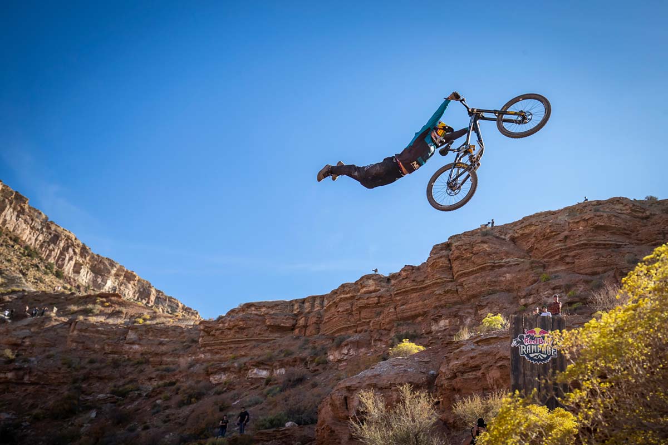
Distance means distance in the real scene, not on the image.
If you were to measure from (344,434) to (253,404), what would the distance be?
45.1 feet

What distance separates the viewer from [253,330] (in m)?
43.8

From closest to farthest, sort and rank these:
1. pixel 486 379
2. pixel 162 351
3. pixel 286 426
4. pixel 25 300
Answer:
pixel 486 379, pixel 286 426, pixel 162 351, pixel 25 300

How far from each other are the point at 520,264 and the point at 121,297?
153 feet

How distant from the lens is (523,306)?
29047 millimetres

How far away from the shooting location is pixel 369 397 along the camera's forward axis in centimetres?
1653

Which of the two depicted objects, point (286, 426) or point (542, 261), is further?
point (542, 261)

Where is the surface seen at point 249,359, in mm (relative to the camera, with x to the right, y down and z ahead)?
(-6853, 11033, 38750)

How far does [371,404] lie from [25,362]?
121 ft

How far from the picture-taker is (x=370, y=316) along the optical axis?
125ft

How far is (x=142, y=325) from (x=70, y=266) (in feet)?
120

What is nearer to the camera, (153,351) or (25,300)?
(153,351)

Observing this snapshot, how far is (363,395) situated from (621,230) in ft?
78.1

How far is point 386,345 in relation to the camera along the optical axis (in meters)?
32.6

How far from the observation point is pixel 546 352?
36.3 ft

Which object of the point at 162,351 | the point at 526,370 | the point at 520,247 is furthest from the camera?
the point at 162,351

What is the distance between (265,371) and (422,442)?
80.1 feet

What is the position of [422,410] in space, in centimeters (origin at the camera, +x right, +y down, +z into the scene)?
(274, 582, 1482)

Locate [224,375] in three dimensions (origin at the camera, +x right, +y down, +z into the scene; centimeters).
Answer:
(-865, 1207, 3778)

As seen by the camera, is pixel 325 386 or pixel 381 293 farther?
pixel 381 293

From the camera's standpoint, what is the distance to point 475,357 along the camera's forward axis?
1641cm

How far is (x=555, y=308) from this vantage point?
1795cm

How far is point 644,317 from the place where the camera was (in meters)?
7.34
